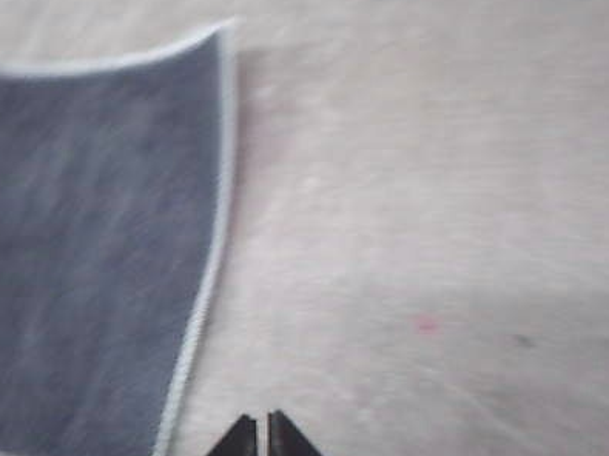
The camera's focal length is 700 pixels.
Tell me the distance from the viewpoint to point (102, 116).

41.8 centimetres

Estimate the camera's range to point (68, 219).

37.9 centimetres

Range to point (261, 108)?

38.6 centimetres

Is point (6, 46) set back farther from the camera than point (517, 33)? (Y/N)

Y

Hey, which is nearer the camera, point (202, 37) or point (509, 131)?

point (509, 131)

